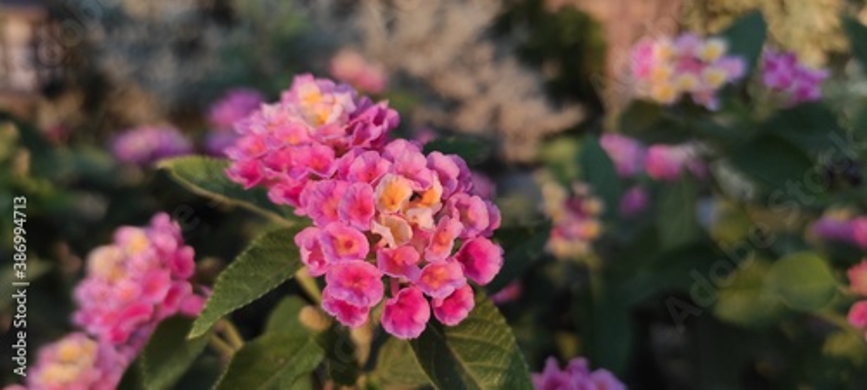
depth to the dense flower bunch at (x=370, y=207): 28.2 centimetres
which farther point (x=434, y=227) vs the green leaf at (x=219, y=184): the green leaf at (x=219, y=184)
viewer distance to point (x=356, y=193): 28.2 centimetres
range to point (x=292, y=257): 29.8 centimetres
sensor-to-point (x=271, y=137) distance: 30.5 centimetres
